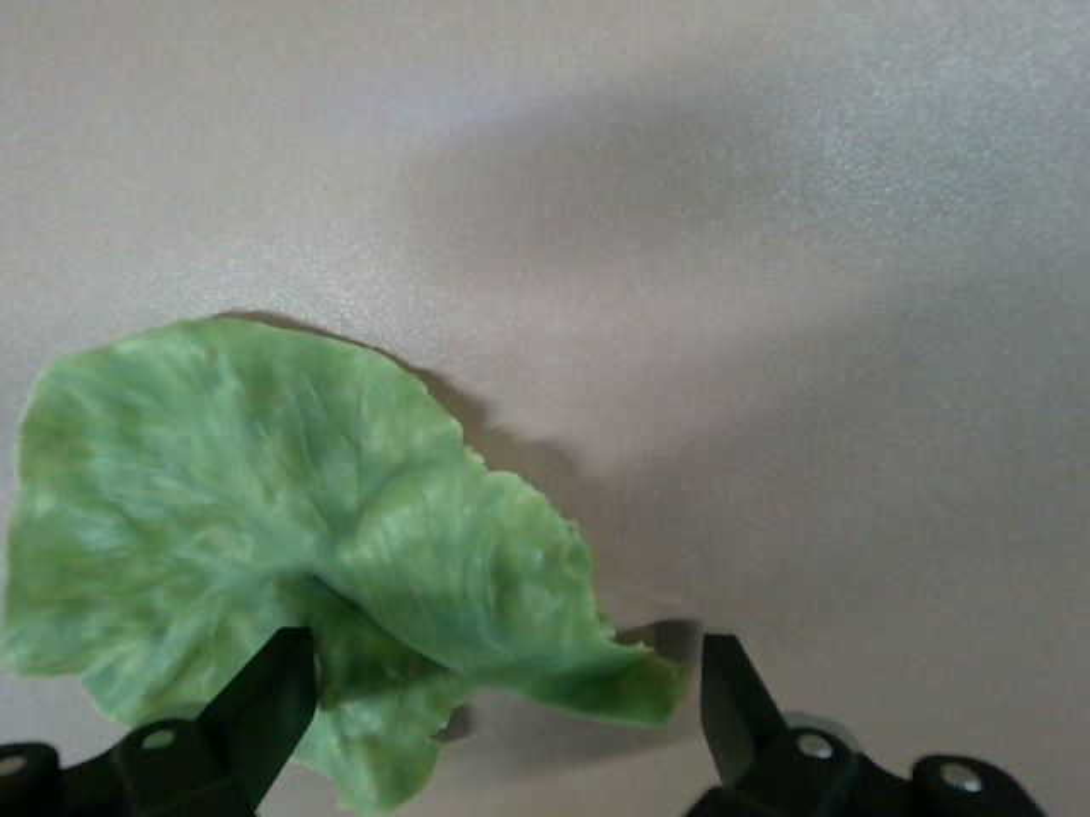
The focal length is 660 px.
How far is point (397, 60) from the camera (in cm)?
12.7
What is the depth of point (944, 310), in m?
0.14
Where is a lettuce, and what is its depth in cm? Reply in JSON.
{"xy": [292, 562], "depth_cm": 14.5}
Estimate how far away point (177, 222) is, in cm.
13.5
